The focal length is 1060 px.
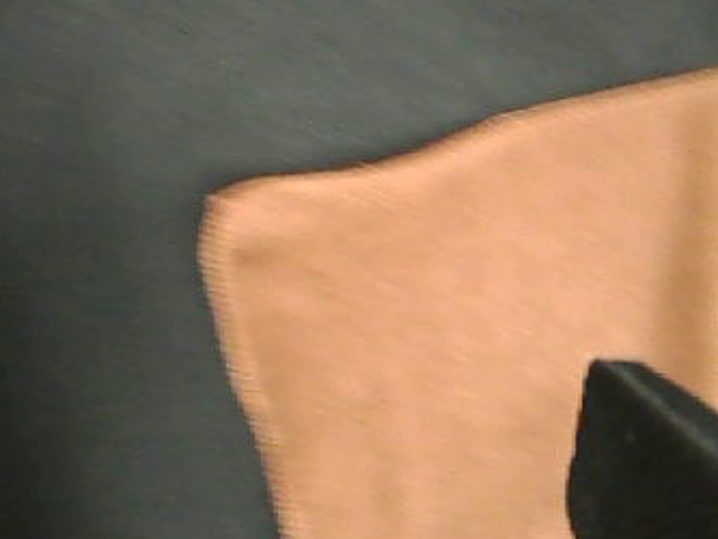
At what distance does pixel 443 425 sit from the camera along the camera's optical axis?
37.4cm

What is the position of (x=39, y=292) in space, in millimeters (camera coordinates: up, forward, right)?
(-8, 327, -100)

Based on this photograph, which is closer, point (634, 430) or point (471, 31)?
point (634, 430)

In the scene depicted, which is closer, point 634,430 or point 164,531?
point 634,430

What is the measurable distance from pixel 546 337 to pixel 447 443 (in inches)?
2.15

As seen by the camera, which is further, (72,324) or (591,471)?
(72,324)

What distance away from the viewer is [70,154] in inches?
13.24

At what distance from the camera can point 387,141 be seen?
38.2 centimetres

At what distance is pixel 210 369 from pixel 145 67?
0.103 m

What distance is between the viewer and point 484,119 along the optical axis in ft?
1.306

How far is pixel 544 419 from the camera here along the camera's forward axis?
1.279 feet

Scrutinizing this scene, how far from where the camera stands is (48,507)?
1.053 feet

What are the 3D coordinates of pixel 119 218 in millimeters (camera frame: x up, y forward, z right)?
(16, 340, -78)

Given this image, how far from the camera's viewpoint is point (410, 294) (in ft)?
1.234

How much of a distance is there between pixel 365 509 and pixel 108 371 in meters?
0.095

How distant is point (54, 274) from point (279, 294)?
0.245 feet

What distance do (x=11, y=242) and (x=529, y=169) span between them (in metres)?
0.190

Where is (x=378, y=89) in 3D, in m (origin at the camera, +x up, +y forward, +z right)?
(0.065, 0.383, 0.007)

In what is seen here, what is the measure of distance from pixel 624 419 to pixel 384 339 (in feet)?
0.842

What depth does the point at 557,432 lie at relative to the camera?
0.391 metres

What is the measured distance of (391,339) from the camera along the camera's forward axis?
37.0cm
